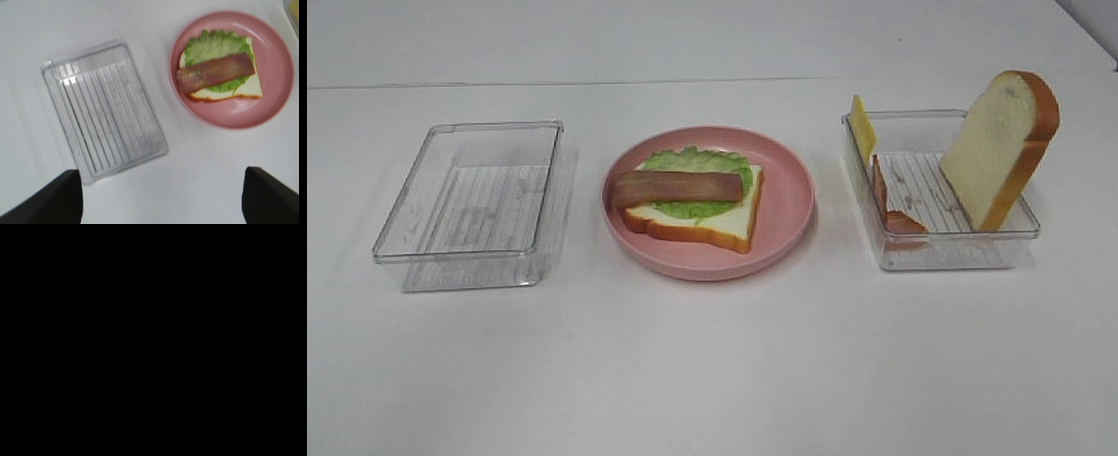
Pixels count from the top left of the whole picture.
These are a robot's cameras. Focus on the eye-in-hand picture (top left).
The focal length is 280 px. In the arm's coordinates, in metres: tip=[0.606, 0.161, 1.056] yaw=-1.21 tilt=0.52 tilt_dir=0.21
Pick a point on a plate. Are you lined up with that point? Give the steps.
Plate: pixel (275, 83)
Where the gripper would land: (139, 163)
Gap right in the image ≈ 0.227 m
Gap up in the image ≈ 0.140 m
Image right, in the arm's axes = (cos(yaw), sin(yaw)) = (cos(-1.21), sin(-1.21)) = (0.353, -0.936)
Image up, in the arm's axes = (-sin(yaw), cos(yaw)) = (0.936, 0.353)
Move = gap right × image right + gap up × image up = 0.227 × (0.353, -0.936) + 0.140 × (0.936, 0.353) = (0.211, -0.163) m
Goal = tip + move = (0.606, 0.161) + (0.211, -0.163) = (0.817, -0.002) m
Length of the move = √(0.211² + (-0.163)²) = 0.267 m
Lined up (within 0.02 m)? 0.267 ≥ 0.02, so no
